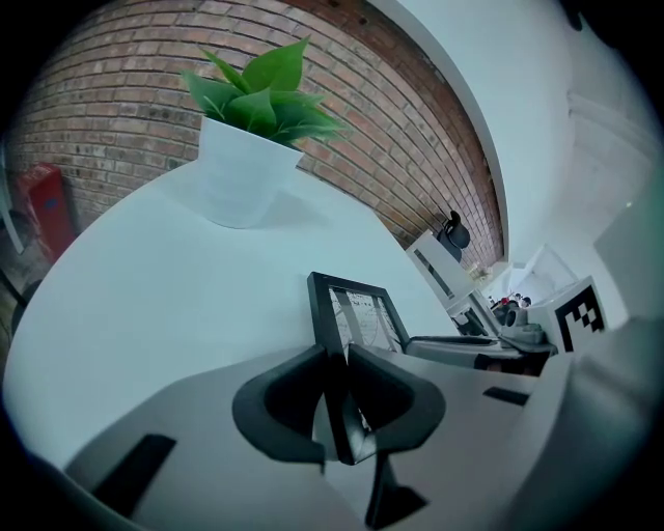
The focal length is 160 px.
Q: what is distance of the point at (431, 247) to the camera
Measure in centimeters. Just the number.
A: 69.1
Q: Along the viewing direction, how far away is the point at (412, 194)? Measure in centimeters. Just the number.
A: 73.0
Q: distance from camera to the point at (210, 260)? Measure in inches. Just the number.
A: 4.5
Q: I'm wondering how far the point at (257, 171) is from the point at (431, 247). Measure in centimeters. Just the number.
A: 78.7
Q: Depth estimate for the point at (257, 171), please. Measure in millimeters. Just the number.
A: 113
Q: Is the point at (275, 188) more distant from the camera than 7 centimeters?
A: Yes
